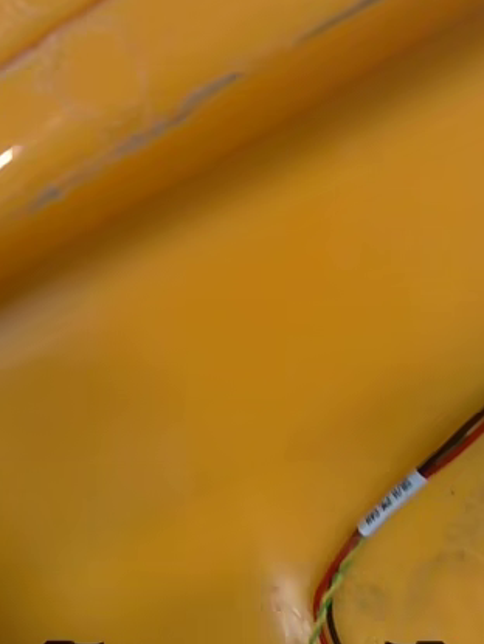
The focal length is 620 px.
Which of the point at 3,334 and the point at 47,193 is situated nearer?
the point at 47,193

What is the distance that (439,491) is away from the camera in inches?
6.30

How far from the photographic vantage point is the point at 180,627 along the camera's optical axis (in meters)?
0.179

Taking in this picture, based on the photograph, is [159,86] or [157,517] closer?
[159,86]

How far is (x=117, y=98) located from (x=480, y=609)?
0.166 m

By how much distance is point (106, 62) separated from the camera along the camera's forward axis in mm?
76

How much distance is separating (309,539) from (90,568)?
65mm

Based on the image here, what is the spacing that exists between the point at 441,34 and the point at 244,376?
8.8cm

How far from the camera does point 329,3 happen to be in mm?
72

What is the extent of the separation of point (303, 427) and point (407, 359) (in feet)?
0.104

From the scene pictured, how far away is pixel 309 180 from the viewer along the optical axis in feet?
0.463

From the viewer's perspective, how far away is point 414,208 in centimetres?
14.1

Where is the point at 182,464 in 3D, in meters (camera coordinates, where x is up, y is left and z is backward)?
(-0.039, 0.016, -0.163)

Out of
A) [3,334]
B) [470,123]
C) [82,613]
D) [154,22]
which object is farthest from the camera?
[82,613]

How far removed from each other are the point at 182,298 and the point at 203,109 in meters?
0.075

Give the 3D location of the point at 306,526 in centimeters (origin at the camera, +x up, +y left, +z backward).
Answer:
(-5.7, -1.8, -16.6)

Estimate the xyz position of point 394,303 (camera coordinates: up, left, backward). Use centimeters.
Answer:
(0.4, -3.7, -14.7)

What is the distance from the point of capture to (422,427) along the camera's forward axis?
0.510ft

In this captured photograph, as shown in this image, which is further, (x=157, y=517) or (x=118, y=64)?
(x=157, y=517)

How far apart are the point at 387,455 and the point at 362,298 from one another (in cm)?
4.3

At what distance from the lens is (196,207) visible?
144 mm

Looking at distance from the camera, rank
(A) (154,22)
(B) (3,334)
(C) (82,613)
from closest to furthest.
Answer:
(A) (154,22)
(B) (3,334)
(C) (82,613)

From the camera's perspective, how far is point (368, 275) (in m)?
0.146
